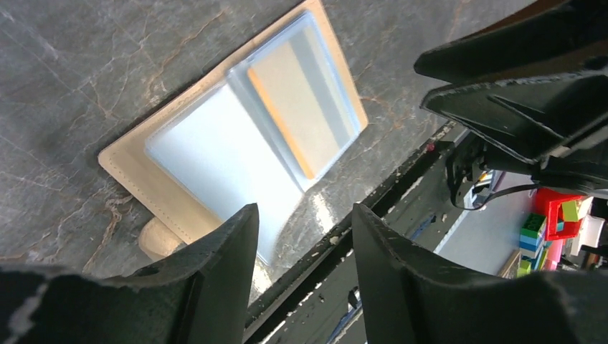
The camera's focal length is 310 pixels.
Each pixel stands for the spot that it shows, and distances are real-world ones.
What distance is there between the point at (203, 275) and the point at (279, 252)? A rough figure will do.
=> 16 cm.
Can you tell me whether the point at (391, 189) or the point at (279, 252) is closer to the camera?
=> The point at (279, 252).
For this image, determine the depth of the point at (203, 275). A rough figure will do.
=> 7 cm.
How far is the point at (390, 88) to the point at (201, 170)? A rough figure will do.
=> 19 cm.
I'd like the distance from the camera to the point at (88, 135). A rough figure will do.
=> 13 cm.
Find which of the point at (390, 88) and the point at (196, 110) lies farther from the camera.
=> The point at (390, 88).
